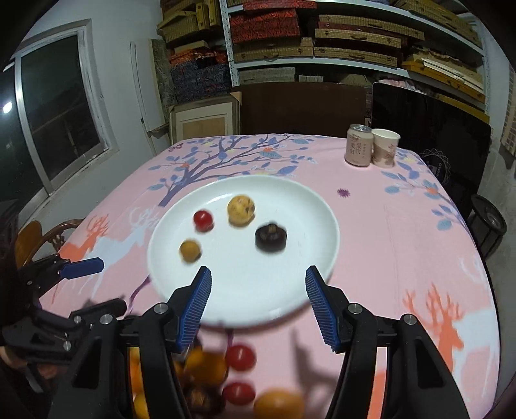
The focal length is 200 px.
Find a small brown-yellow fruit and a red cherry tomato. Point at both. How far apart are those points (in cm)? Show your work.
Small brown-yellow fruit: pixel (189, 250), depth: about 24.1 cm
Red cherry tomato: pixel (202, 220), depth: about 28.0 cm
Gap in the image plane: about 4.0 cm
Depth gap = 28.0 - 24.1 = 3.9 cm
Straight-line distance = sqrt(gap in the image plane^2 + depth gap^2) = sqrt(4.0^2 + 3.9^2) = 5.6 cm
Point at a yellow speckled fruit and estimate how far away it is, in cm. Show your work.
Position in the image: (241, 209)
Opposite edges: (241, 194), (241, 227)
Span in pixels = 227 - 194 = 33 px
True span: about 4.8 cm
Distance from the camera = focal length * true span / span in pixels = 200 * 4.8 / 33 = 29.1 cm
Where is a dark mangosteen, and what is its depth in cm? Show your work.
Position in the image: (270, 238)
Opposite edges: (255, 238), (286, 238)
Span in pixels = 286 - 255 = 31 px
True span: about 4.0 cm
Distance from the camera = focal length * true span / span in pixels = 200 * 4.0 / 31 = 25.8 cm
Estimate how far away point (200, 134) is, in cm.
136.0
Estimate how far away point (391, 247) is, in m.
0.238
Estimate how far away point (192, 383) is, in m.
0.125
